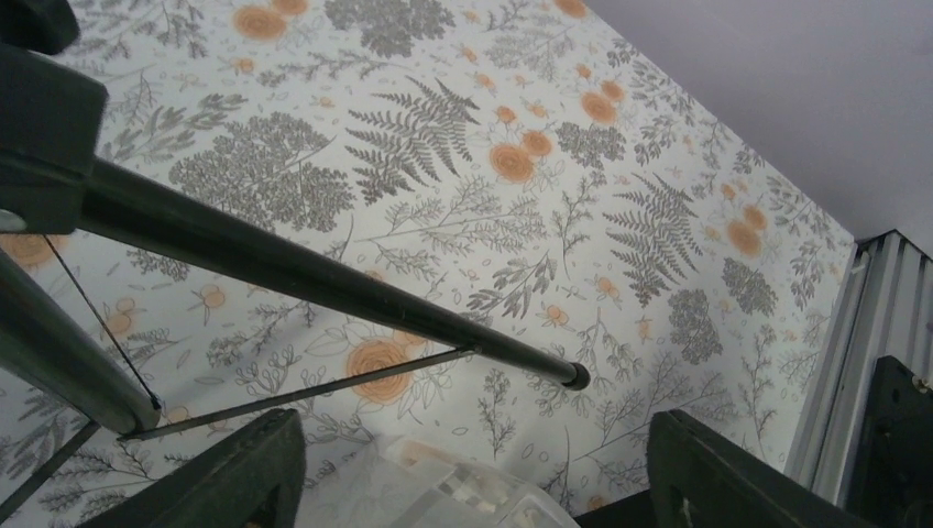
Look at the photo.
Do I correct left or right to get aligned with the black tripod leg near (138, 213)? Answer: left
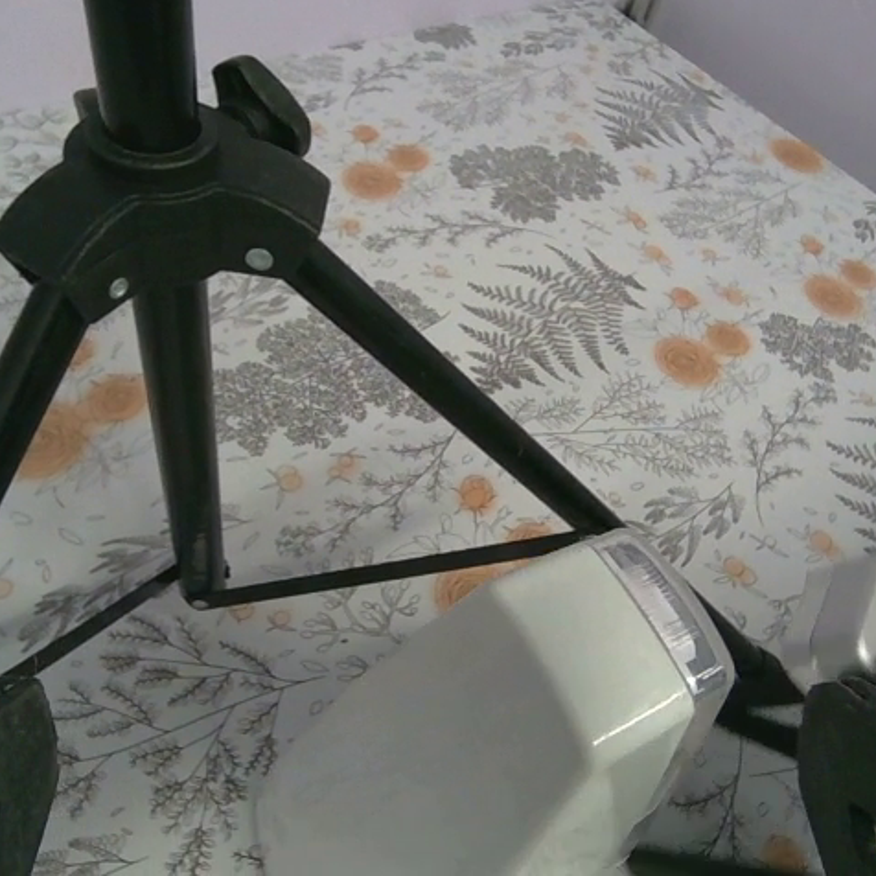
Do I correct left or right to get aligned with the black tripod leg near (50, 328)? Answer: left
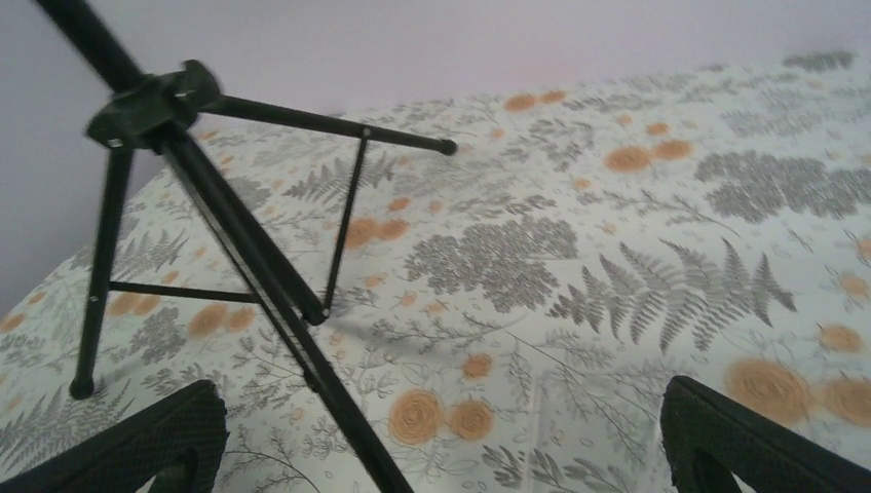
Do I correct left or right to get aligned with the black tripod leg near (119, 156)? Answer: left
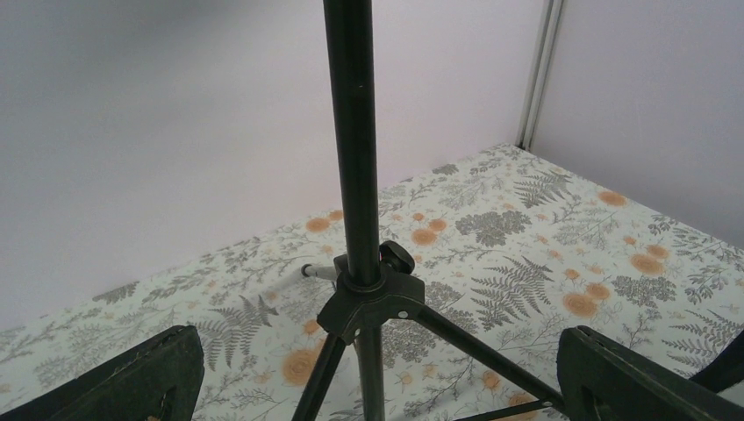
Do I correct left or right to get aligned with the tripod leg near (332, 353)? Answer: left
